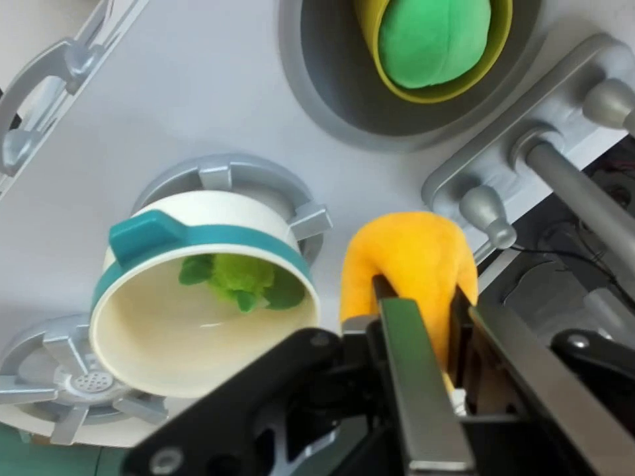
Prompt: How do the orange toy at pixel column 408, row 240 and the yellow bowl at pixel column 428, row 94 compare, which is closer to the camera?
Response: The orange toy

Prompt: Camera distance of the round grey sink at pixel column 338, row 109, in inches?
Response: 11.6in

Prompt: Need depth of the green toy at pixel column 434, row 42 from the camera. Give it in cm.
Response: 24.6cm

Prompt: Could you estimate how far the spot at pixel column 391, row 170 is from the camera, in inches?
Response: 13.1in

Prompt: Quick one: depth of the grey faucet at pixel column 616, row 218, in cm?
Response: 25.7cm

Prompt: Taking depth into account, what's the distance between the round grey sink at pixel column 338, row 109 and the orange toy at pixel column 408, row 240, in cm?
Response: 16.3cm

